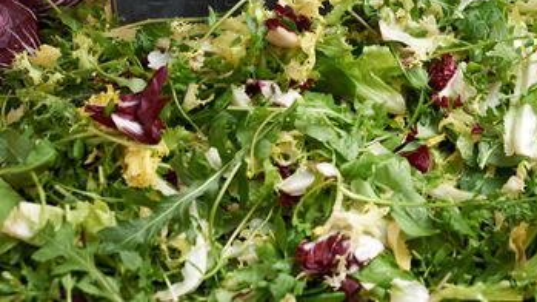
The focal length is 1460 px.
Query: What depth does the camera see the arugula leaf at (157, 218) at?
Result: 0.938 m
